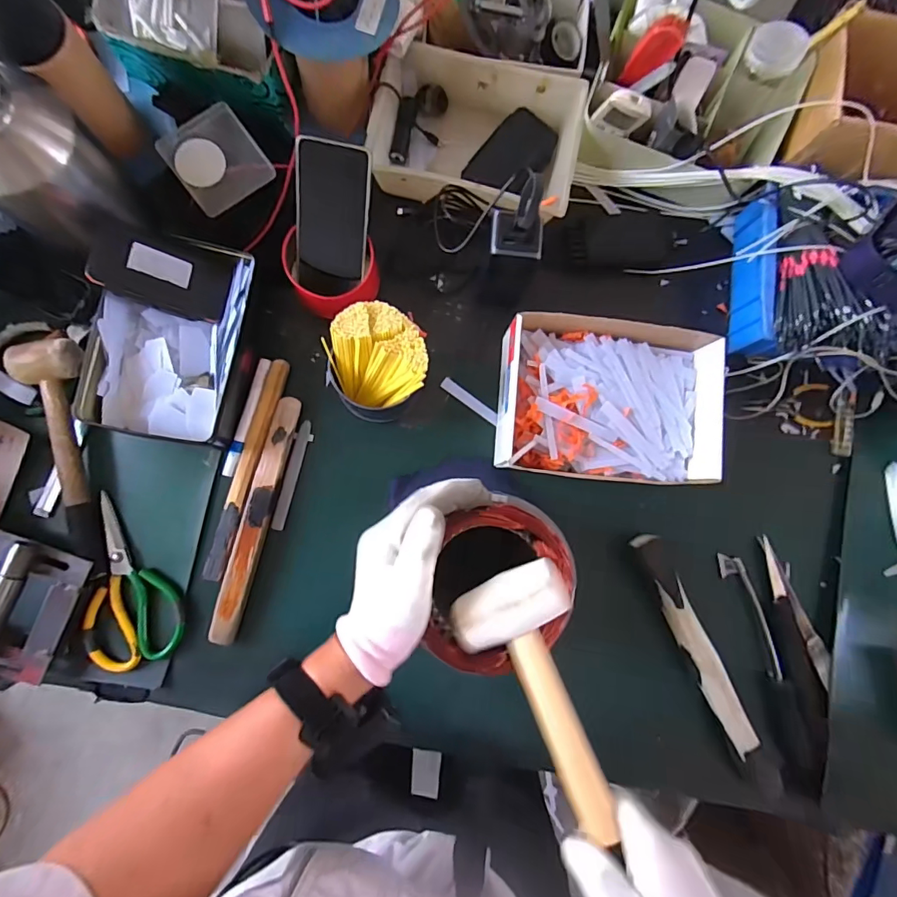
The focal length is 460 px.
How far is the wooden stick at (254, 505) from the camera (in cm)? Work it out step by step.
Edge pixels: (293, 397), (217, 645)
True size ~ 29.1 cm
Size in pixels = sqrt((293 - 217)**2 + (645 - 397)**2) = 259 px
Distance = focal length * true size / size in pixels = 460 * 29.1 / 259 = 51.7 cm
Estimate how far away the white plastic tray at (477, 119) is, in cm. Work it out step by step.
Edge pixels: (370, 112), (577, 154)
True size ~ 26.4 cm
Size in pixels = sqrt((577 - 370)**2 + (154 - 112)**2) = 211 px
Distance = focal length * true size / size in pixels = 460 * 26.4 / 211 = 57.6 cm
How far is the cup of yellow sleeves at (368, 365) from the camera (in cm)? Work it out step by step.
Edge pixels: (374, 300), (374, 414)
True size ~ 12.8 cm
Size in pixels = 414 - 300 = 114 px
Distance = focal length * true size / size in pixels = 460 * 12.8 / 114 = 51.6 cm
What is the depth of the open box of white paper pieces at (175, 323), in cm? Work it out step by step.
Edge pixels: (163, 237), (163, 439)
True size ~ 21.7 cm
Size in pixels = 439 - 237 = 202 px
Distance = focal length * true size / size in pixels = 460 * 21.7 / 202 = 49.4 cm
